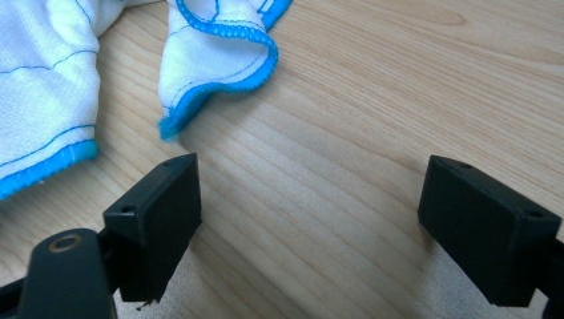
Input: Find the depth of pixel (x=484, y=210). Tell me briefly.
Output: 67 mm or so.
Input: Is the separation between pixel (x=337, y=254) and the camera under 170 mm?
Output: yes
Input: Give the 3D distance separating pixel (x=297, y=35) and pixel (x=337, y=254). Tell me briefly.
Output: About 108 mm, straight-line.
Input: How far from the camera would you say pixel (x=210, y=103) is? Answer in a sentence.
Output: Pixel (x=210, y=103) sits about 126 mm away.
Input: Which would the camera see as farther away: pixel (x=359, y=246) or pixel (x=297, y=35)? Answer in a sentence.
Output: Pixel (x=297, y=35) is deeper.
